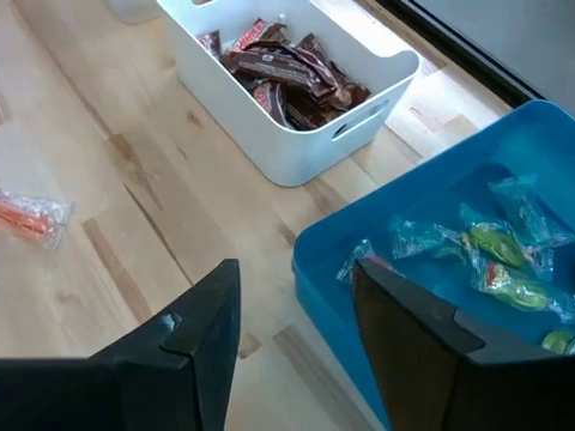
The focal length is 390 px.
Q1. Find the distance between point (125, 202) and the camera. Measure in centimetres. A rough figure will do.
A1. 31 centimeters.

Q2. How far apart, point to point, are point (282, 86) and point (501, 232)? Measure in centimetres. A rough figure will do.
A2. 21 centimeters.

Q3. the depth at point (501, 232)? Measure in centimetres. A rough figure will do.
A3. 31 centimeters.

Q4. Roughly how far is point (135, 145) from point (125, 202) in the actual scene? Measure in centimetres. A rough figure will do.
A4. 6 centimeters.

Q5. I'd like the distance from the camera to point (135, 145). Measure in centimetres. A rough figure will do.
A5. 33 centimeters.

Q6. How far are point (210, 119) and point (254, 171) from each other? Measure in centimetres. A rough figure will do.
A6. 7 centimeters.

Q7. What's the distance to point (210, 119) from the camera position? Measure in centimetres. A rough figure will do.
A7. 35 centimeters.

Q8. Distance of point (564, 207) from the lens? Measure in centimetres. A rough figure will do.
A8. 34 centimeters.

